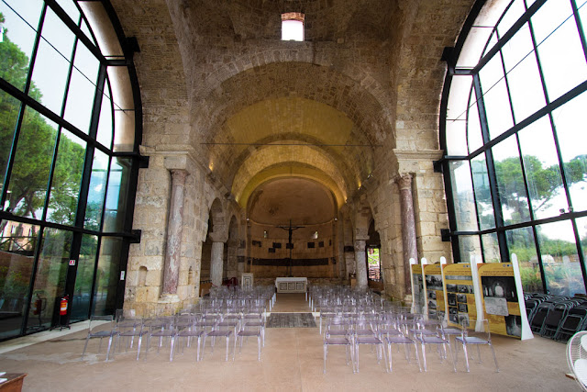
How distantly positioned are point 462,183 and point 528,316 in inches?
186

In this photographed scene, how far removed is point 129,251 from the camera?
10.2m

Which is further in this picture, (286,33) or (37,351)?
(286,33)

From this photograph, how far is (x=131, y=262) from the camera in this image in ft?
33.1

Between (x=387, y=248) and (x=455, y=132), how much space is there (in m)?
4.86

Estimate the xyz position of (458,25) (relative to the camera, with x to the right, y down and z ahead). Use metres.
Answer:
(5.14, -5.33, 9.73)

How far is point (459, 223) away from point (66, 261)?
1188 centimetres

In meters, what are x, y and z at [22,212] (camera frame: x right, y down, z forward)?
(-5.93, 0.36, 6.82)

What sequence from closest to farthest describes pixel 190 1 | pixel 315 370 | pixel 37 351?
pixel 315 370 < pixel 37 351 < pixel 190 1

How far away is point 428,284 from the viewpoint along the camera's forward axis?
856cm

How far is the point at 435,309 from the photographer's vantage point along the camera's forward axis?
8.34m

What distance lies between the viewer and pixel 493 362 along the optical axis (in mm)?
5000

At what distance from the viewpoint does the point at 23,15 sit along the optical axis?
6699mm

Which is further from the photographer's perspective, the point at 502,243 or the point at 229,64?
the point at 229,64

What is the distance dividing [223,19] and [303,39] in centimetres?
298

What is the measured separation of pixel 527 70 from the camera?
7977mm

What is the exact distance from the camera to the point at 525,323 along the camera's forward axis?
6.17 meters

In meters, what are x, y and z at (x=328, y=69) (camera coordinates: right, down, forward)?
(1.34, -4.79, 11.80)

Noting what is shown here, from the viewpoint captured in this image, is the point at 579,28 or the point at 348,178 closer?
the point at 579,28

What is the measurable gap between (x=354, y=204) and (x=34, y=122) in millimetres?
14944

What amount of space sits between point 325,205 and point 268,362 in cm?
2194

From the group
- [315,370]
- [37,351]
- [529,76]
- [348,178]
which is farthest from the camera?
[348,178]

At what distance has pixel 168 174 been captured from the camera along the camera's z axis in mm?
10734
